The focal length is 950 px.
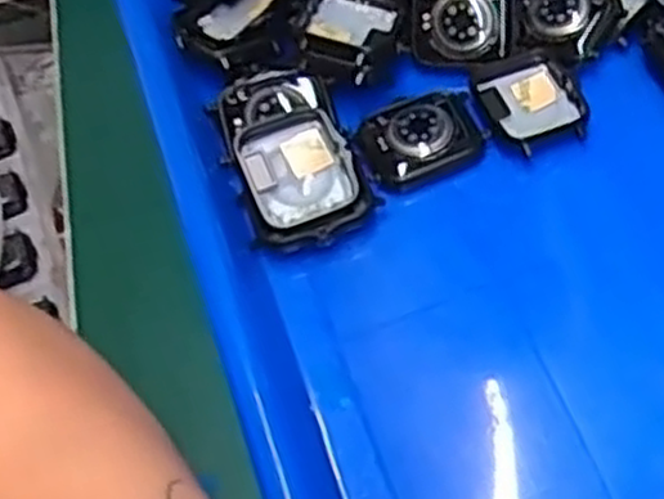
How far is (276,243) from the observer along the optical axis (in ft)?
1.126

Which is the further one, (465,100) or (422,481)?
(465,100)

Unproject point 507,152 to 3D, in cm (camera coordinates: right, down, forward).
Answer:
(6.6, -3.7, 35.2)

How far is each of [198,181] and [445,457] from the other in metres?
0.144

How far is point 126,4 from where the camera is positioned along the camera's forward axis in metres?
0.421

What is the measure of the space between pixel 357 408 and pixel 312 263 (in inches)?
2.53

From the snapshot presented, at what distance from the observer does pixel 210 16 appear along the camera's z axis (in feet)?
1.344

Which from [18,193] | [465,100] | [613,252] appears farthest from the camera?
[18,193]

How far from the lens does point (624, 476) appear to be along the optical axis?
28.1 centimetres

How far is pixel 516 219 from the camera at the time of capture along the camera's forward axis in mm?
342

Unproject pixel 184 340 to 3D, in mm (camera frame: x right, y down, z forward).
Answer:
(-85, 54, 582)

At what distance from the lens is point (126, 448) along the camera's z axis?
0.836ft

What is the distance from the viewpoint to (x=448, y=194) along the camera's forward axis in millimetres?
353

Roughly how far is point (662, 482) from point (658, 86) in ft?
0.517

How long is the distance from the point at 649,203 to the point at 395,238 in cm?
9.5

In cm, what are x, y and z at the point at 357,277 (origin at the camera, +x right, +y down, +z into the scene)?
(0.9, 1.0, 34.5)

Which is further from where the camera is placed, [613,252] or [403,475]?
[613,252]

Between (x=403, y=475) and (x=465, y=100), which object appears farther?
(x=465, y=100)

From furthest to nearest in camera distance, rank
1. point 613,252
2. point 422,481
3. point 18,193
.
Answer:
point 18,193 → point 613,252 → point 422,481

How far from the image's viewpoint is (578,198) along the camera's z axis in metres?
0.341

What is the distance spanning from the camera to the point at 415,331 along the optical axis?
0.325m

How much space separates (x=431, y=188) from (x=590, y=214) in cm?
6.0

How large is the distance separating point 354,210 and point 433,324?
0.164 ft
